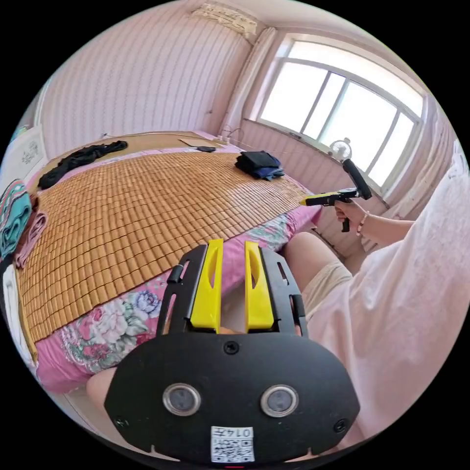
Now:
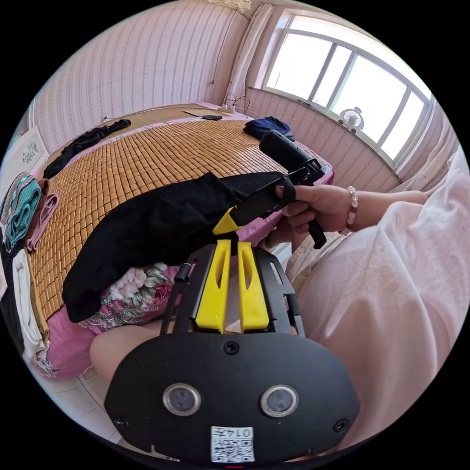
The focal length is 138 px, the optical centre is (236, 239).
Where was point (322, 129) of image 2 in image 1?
[311, 162]
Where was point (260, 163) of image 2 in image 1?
[248, 202]
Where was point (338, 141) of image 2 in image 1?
[326, 173]
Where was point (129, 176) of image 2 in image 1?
[117, 209]
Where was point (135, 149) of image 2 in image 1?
[127, 178]
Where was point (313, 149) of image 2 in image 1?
[301, 182]
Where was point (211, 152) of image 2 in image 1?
[201, 190]
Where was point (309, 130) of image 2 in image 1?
[298, 164]
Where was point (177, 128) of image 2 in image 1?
[171, 158]
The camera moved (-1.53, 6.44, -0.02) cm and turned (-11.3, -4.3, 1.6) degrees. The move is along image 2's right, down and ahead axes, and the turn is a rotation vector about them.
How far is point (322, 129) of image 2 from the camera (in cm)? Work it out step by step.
In image 1: (311, 162)
Lens distortion: too large to triangulate
Depth by eye: about 119.7 cm
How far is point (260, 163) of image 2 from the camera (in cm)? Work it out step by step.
In image 1: (248, 202)
Lens distortion: too large to triangulate
Depth by eye: about 62.9 cm
